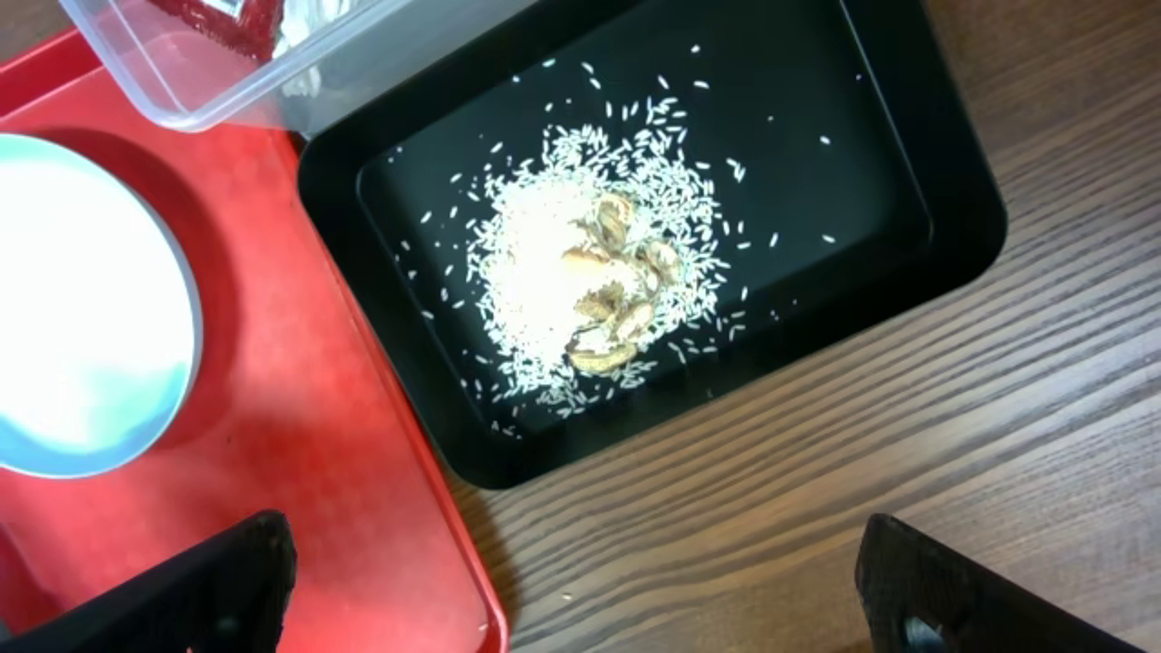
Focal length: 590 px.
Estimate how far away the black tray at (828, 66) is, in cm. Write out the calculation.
True span ≈ 27.2 cm
Edge pixels: (368, 317), (941, 56)
Apparent span = √((941 − 368)² + (317 − 56)²) = 630 px
Depth = focal length × true span ÷ apparent span = 590 × 27.2 ÷ 630 = 25.5 cm
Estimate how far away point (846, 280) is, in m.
0.286
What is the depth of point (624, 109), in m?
0.281
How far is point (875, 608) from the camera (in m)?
0.090
